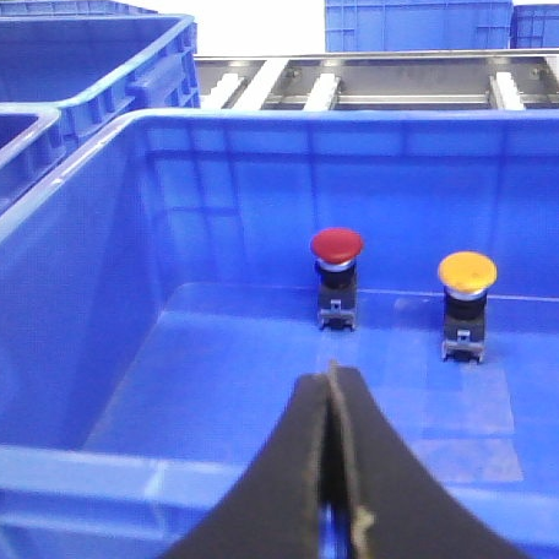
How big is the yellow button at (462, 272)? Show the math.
Physical size ≈ 3.6 cm
Edges: (438, 272), (495, 272)
Size in pixels = 495 - 438 = 57 px
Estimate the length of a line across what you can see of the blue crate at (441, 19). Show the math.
Physical size ≈ 31.1 cm
Edges: (326, 21), (510, 17)
Size in pixels = √((510 - 326)² + (21 - 17)²) = 184 px
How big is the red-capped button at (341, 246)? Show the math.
Physical size ≈ 3.6 cm
Edges: (311, 246), (363, 246)
Size in pixels = 363 - 311 = 52 px
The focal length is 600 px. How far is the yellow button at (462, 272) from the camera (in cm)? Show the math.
Depth = focal length · physical size / size in pixels = 600 · 3.6 / 57 = 37.9 cm
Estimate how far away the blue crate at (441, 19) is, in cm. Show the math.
Depth = focal length · physical size / size in pixels = 600 · 31.1 / 184 = 101.4 cm
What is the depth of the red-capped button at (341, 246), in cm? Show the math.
Depth = focal length · physical size / size in pixels = 600 · 3.6 / 52 = 41.5 cm
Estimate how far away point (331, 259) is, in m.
0.412
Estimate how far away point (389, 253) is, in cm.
46.0
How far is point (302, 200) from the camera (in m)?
0.446
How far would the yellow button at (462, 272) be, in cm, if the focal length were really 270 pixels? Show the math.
Depth = focal length · physical size / size in pixels = 270 · 3.6 / 57 = 17.1 cm
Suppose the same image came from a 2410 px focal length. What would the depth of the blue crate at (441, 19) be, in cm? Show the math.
Depth = focal length · physical size / size in pixels = 2410 · 31.1 / 184 = 407.3 cm
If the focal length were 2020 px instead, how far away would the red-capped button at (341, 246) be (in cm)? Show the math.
Depth = focal length · physical size / size in pixels = 2020 · 3.6 / 52 = 139.8 cm
